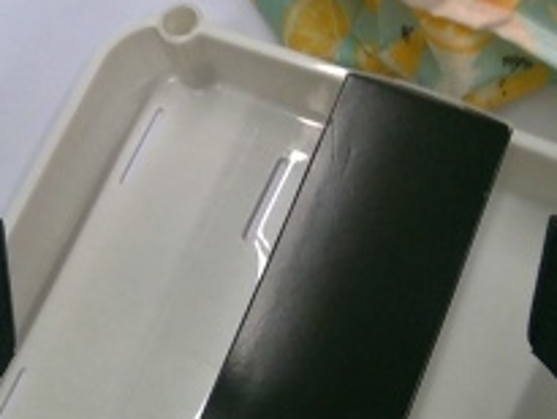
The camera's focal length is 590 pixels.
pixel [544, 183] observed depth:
20.4 cm
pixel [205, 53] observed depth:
21.7 cm
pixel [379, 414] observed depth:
15.2 cm
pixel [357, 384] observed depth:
15.4 cm
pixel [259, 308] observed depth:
16.0 cm
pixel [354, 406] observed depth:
15.3 cm
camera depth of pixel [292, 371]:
15.6 cm
